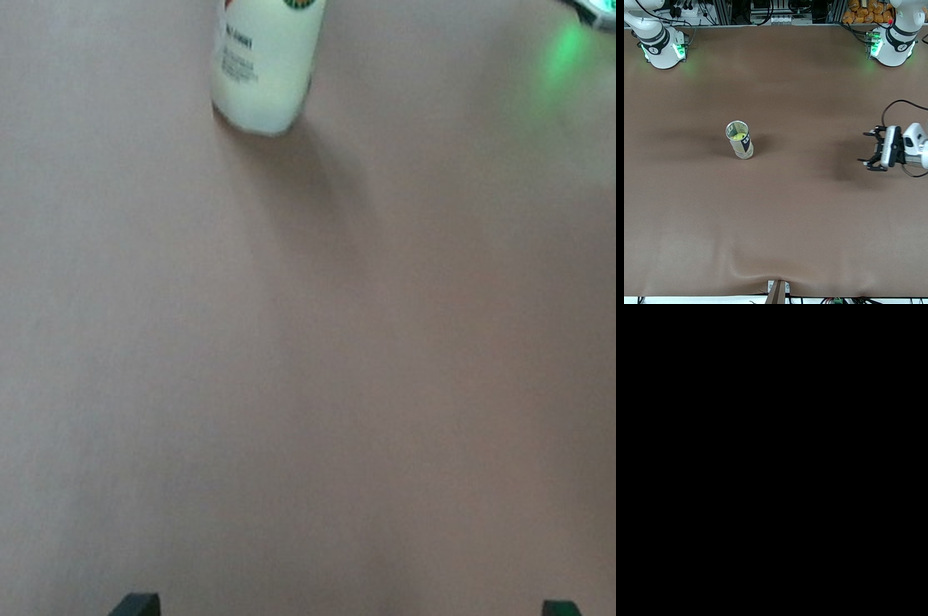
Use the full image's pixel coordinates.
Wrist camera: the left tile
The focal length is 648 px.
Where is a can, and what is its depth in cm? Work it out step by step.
Position in the image: (262, 58)
Edges: (213, 43), (313, 63)
Span in the image = sqrt((313 - 213)^2 + (63 - 43)^2) = 102 px
Physical span: about 7.0 cm
Distance = focal length * physical span / span in the image = 648 * 7.0 / 102 = 44.5 cm
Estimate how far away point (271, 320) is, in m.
0.400
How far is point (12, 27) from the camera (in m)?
0.488
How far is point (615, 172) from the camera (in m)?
0.636
